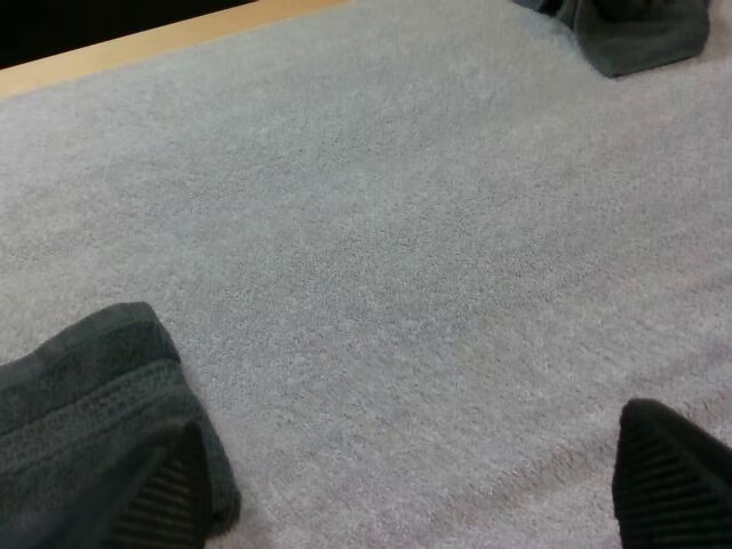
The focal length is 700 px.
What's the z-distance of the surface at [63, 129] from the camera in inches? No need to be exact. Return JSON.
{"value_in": 22}
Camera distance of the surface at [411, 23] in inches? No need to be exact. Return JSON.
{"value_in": 25}
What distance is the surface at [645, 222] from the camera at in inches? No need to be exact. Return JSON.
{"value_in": 17}
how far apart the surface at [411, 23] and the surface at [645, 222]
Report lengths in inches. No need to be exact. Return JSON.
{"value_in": 12}
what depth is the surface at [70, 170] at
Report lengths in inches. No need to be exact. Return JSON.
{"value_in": 20}
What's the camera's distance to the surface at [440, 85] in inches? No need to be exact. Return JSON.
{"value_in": 22}
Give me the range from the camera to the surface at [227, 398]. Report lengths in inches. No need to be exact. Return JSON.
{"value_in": 14}
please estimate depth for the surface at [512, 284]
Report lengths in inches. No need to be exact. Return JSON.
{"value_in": 16}
